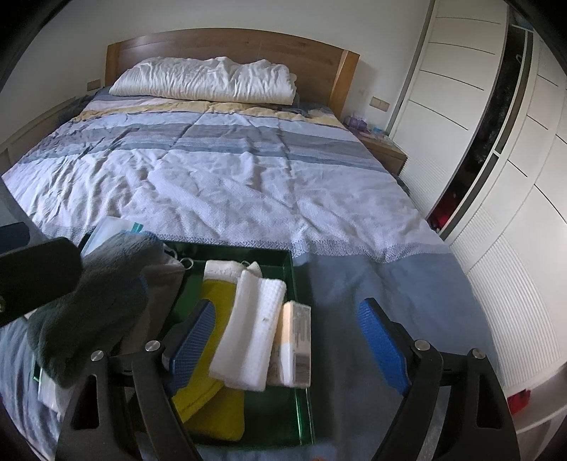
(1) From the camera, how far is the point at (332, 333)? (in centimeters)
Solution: I'd say 24 cm.
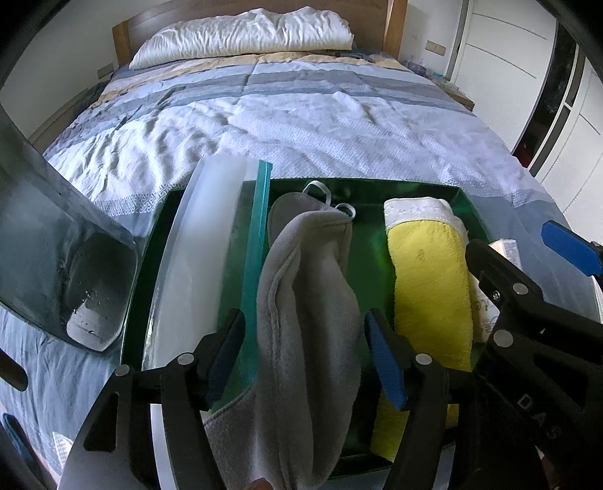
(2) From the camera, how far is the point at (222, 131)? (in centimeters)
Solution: I'd say 31 cm.
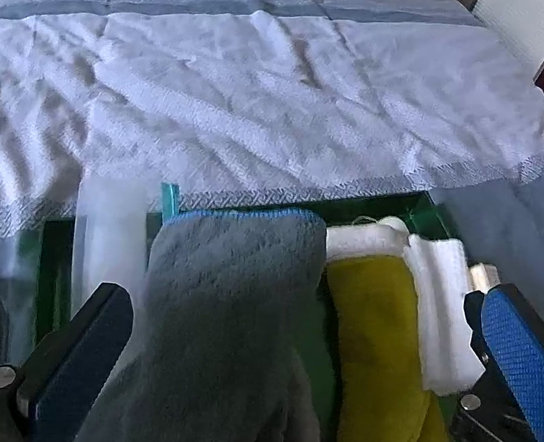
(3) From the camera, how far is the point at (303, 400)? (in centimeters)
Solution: I'd say 21 cm.
